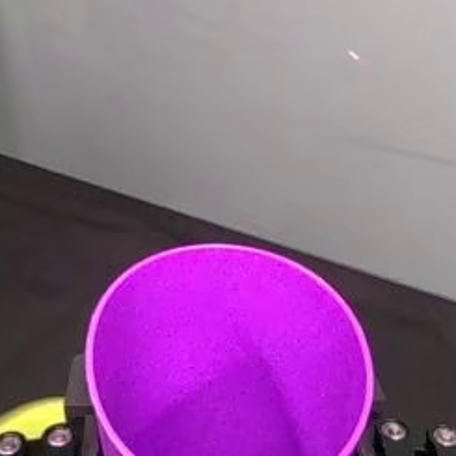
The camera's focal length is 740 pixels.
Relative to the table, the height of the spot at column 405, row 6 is 10 cm.
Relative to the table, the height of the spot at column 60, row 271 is 0 cm.
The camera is 30 cm above the table.
